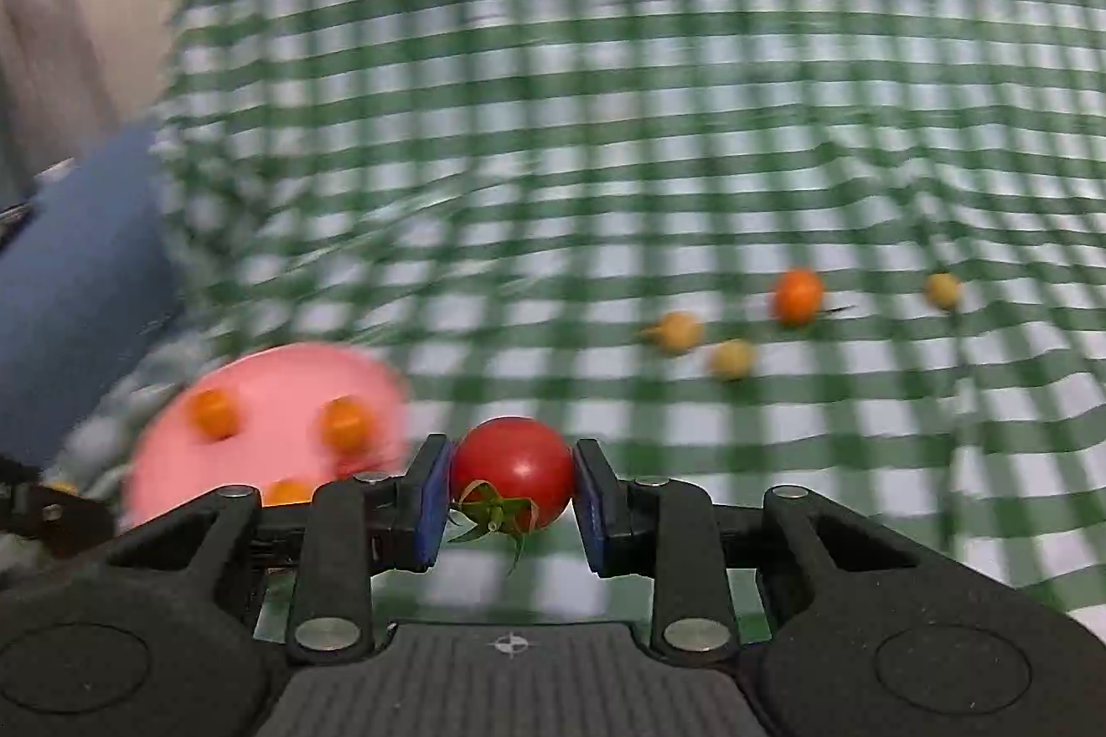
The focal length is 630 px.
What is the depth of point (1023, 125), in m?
0.498
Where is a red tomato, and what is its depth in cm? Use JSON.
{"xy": [512, 469], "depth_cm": 12.5}
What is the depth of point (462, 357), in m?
0.451
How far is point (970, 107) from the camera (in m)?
0.526
